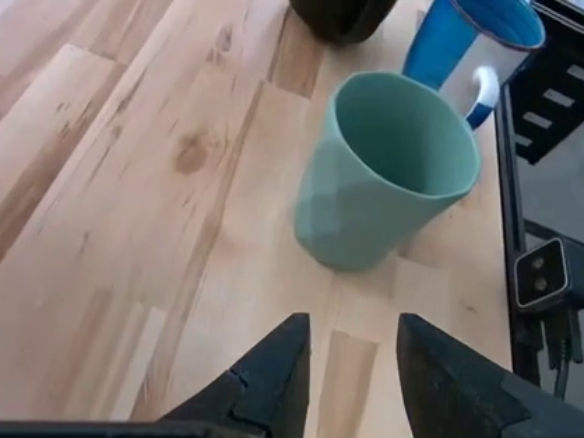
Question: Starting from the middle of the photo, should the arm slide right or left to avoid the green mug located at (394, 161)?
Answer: Left

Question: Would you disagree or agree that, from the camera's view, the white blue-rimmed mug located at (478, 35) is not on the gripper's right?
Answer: Disagree

